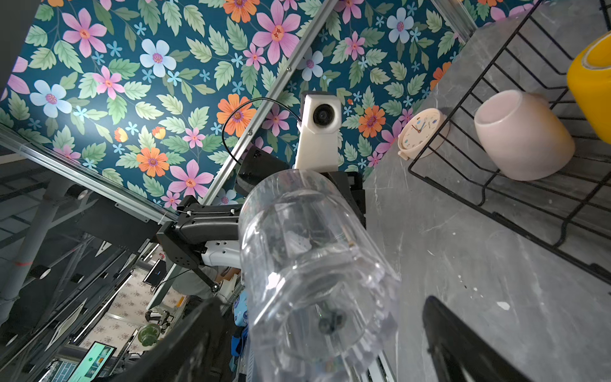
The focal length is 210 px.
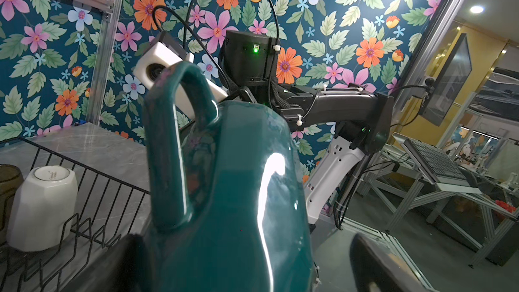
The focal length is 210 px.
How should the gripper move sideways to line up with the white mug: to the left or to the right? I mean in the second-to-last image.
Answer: Right.
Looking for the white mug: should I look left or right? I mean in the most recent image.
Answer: Left.
